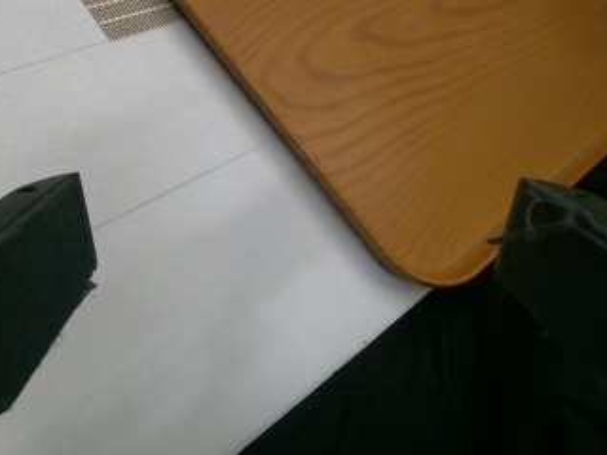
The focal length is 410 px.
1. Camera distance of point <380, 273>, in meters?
Approximately 0.201 meters
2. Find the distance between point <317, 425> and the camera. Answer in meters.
Approximately 0.166 meters
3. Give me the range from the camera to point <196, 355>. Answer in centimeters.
Approximately 16.0 centimeters
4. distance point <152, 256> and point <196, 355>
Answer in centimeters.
Approximately 4.5 centimeters
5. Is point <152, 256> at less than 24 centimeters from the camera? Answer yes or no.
Yes
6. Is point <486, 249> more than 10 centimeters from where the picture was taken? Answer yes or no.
Yes
